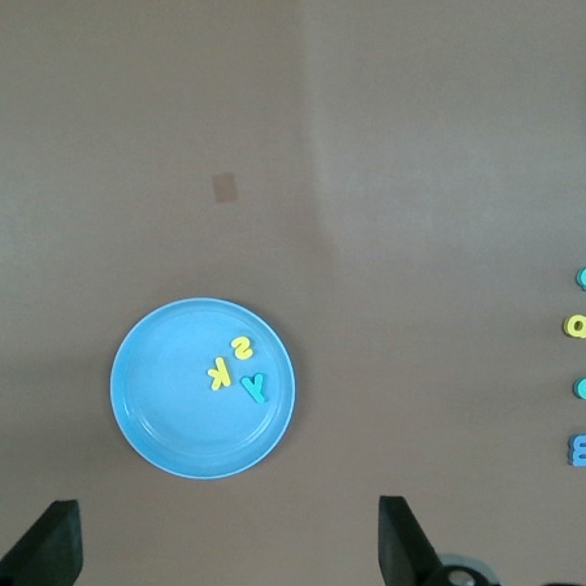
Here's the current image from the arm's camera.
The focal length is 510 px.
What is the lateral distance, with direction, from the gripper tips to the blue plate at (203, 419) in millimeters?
58 left
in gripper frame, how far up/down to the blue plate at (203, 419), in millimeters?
86 down
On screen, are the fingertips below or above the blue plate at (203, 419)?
below
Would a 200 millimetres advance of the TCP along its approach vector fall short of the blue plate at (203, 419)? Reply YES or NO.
YES
